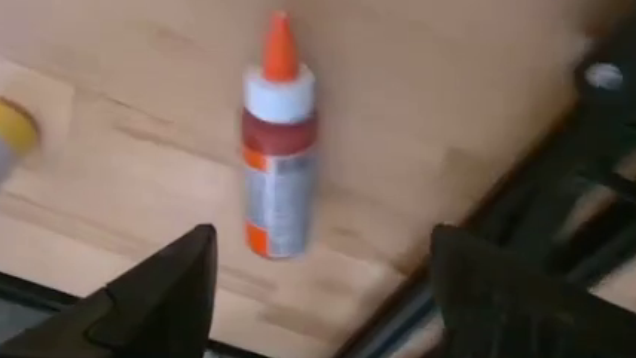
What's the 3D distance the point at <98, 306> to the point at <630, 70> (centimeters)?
17.6 cm
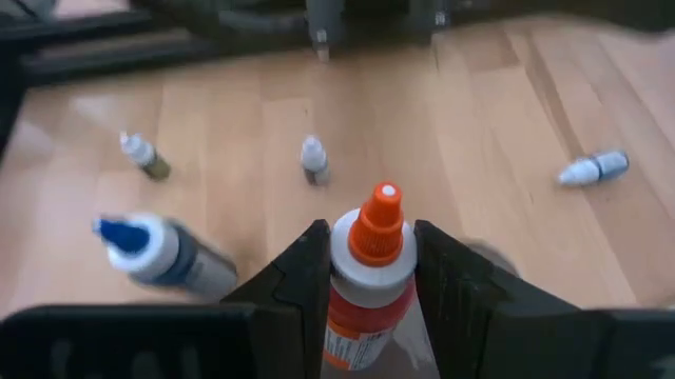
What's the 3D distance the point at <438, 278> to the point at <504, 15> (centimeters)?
34.1 cm
